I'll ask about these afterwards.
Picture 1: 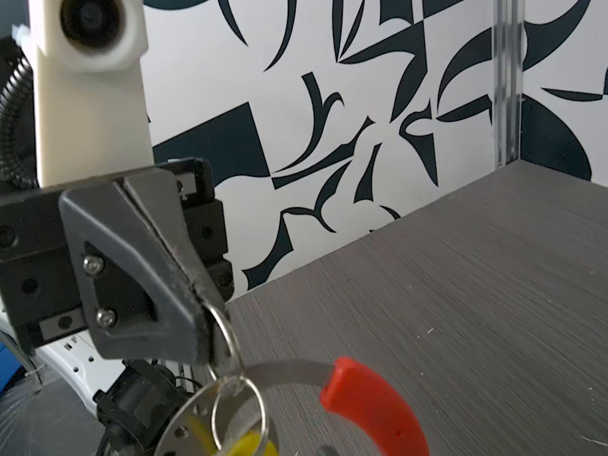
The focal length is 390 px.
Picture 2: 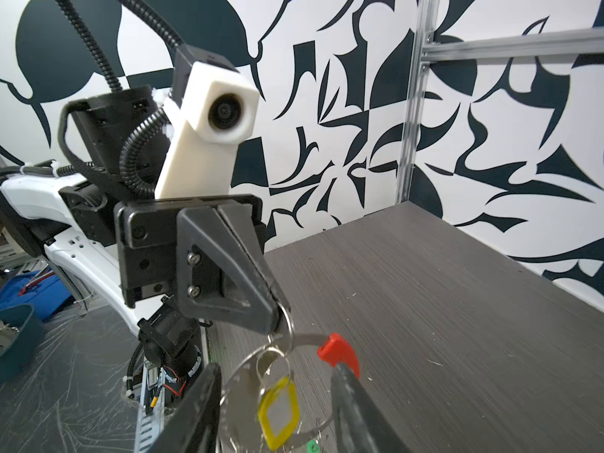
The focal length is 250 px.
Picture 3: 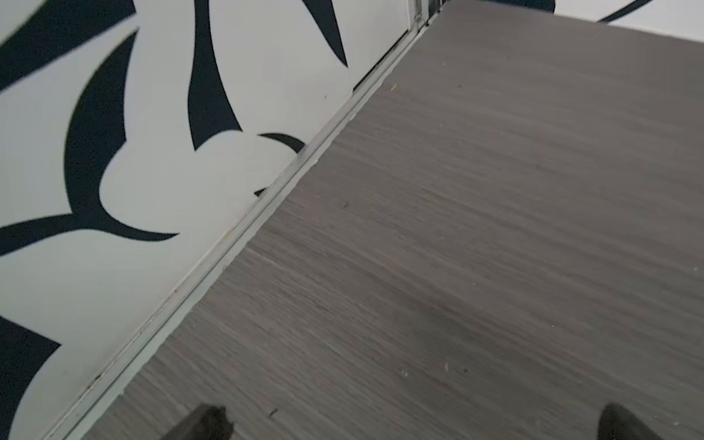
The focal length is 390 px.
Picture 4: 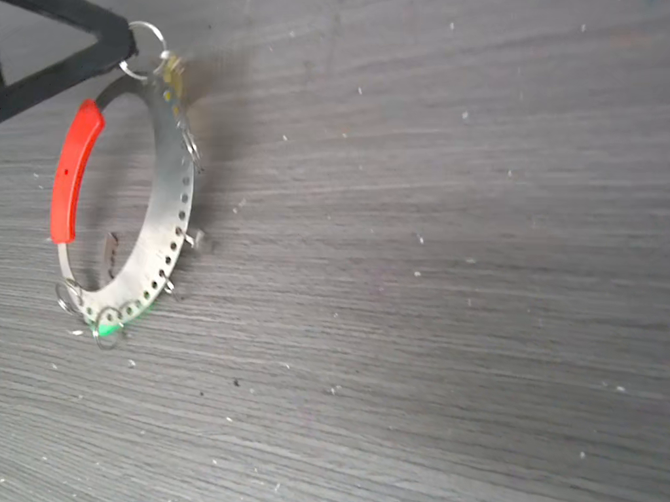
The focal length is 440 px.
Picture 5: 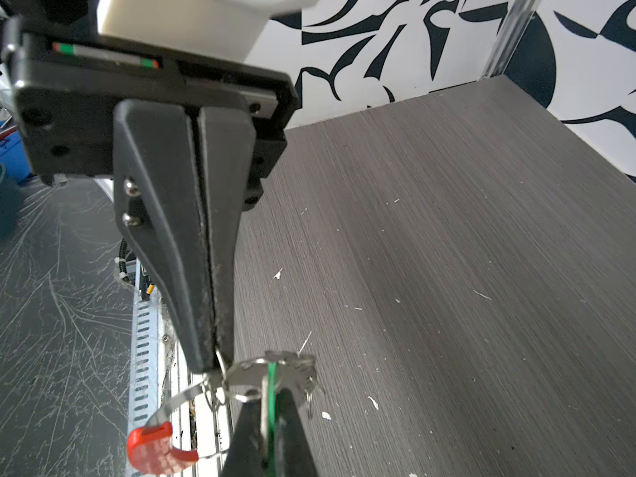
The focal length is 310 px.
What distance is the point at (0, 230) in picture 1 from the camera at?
122 mm or so.

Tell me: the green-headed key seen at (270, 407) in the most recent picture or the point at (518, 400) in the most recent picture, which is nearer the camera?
It looks like the green-headed key seen at (270, 407) in the most recent picture is nearer.

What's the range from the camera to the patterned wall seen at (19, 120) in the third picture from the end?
Approximately 232 mm.

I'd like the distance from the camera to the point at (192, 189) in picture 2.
Roughly 164 mm from the viewpoint.

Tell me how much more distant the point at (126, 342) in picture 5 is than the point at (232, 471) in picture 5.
Estimated 344 mm.

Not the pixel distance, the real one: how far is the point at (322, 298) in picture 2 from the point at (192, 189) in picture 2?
approx 476 mm

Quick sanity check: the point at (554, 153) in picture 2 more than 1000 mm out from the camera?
No.

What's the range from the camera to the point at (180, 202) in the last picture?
Approximately 87 mm.

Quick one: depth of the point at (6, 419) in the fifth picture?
345 mm, roughly.

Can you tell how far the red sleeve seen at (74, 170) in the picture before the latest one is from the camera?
Looks like 241 mm.

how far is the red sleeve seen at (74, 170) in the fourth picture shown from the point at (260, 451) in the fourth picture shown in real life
The distance is about 183 mm.

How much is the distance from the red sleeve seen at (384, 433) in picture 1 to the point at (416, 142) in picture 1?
About 753 mm, straight-line.

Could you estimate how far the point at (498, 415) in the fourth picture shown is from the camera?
Maybe 174 mm.

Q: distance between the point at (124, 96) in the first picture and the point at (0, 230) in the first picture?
About 68 mm apart.

